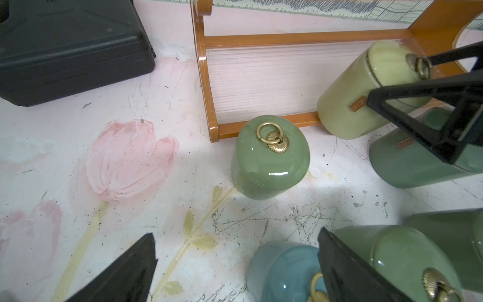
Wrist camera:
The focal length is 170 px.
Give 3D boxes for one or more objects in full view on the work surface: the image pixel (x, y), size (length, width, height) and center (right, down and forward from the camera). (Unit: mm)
- green canister: [271, 155]; [72, 69, 90]; [24, 15, 193] mm

